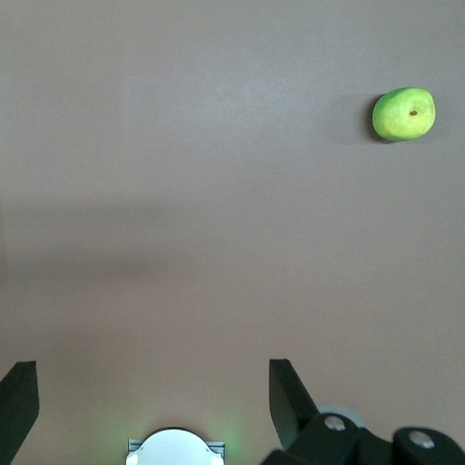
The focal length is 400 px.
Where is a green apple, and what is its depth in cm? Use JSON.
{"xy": [404, 113], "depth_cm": 57.1}
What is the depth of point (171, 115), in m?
0.64
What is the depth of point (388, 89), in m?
0.62
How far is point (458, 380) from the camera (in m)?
0.72
